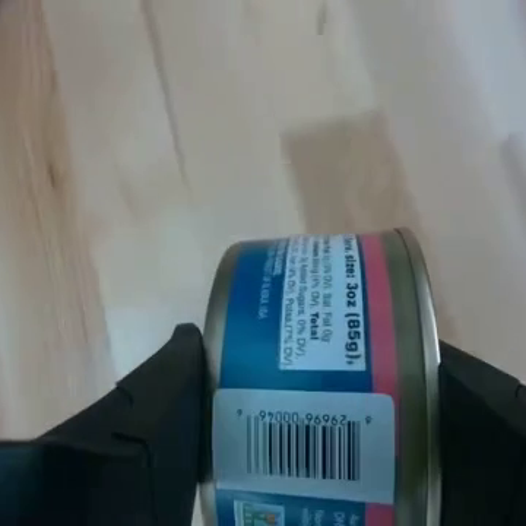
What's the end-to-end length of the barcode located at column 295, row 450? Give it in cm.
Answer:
2.0 cm
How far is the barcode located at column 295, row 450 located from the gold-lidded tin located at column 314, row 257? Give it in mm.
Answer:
38 mm
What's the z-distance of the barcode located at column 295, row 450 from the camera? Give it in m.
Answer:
0.082 m
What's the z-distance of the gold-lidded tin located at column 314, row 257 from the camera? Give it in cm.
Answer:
9.9 cm
